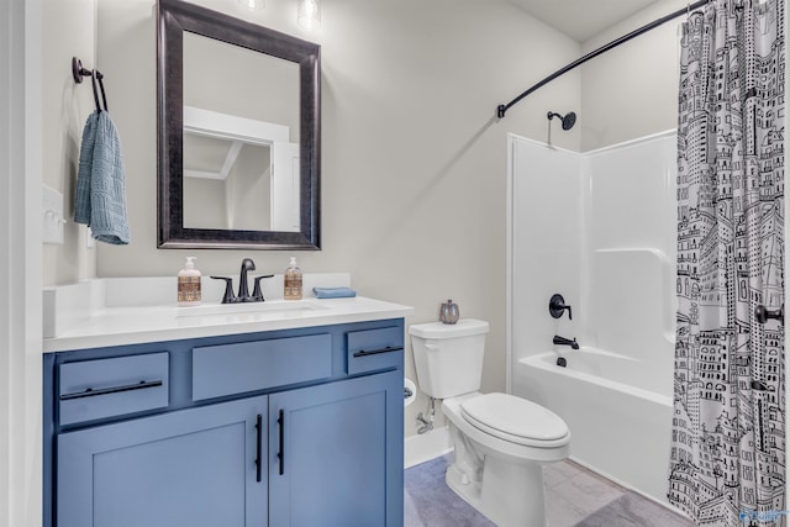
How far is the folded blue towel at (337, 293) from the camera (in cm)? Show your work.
Opposite edges: (313, 293), (356, 292)
True size: about 19.2 cm
Size in pixels = sqrt((356 - 313)^2 + (293 - 292)^2) = 43 px
Focal length: about 370 px
Distance from the camera = focal length * true size / size in pixels = 370 * 19.2 / 43 = 165.2 cm
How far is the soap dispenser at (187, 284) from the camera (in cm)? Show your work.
Opposite edges: (188, 256), (188, 305)
True size: about 17.9 cm
Size in pixels = 305 - 256 = 49 px
Distance from the camera = focal length * true size / size in pixels = 370 * 17.9 / 49 = 135.2 cm
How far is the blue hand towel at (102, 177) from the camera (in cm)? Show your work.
Opposite edges: (94, 110), (105, 242)
True size: about 37.8 cm
Size in pixels = sqrt((105 - 94)^2 + (242 - 110)^2) = 132 px
Distance from the camera = focal length * true size / size in pixels = 370 * 37.8 / 132 = 106.0 cm
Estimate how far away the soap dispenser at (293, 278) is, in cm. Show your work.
Opposite edges: (293, 256), (293, 300)
True size: about 18.4 cm
Size in pixels = 300 - 256 = 44 px
Distance from the camera = focal length * true size / size in pixels = 370 * 18.4 / 44 = 154.7 cm
